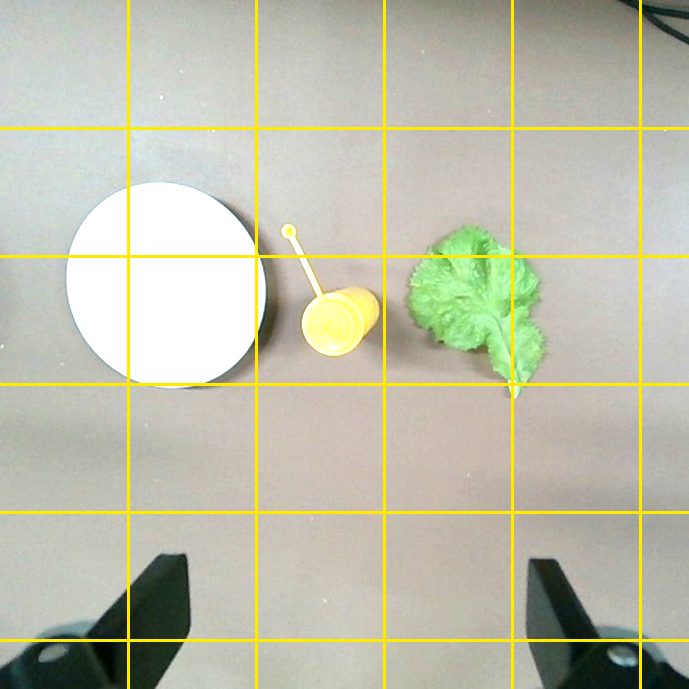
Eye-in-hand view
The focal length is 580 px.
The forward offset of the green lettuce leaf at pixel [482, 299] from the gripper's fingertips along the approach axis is 40.6 centimetres.
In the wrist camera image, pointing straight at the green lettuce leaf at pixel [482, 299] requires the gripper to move up.
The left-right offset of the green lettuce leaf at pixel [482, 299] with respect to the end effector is 9.2 centimetres right.
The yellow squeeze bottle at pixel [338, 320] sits 28.5 centimetres from the gripper's fingertips.
